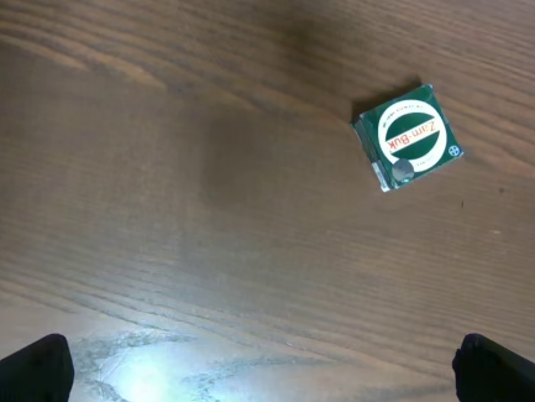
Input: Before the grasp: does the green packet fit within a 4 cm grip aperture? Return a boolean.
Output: false
